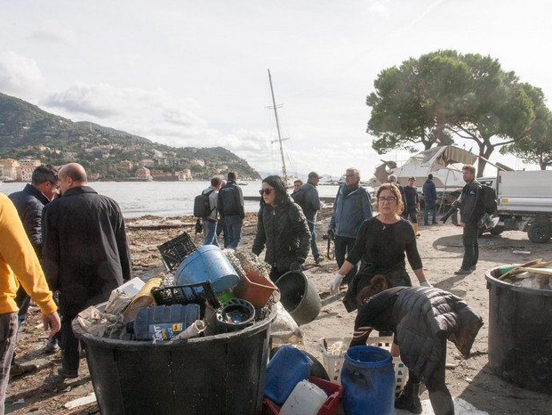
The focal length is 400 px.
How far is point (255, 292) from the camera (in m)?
2.55
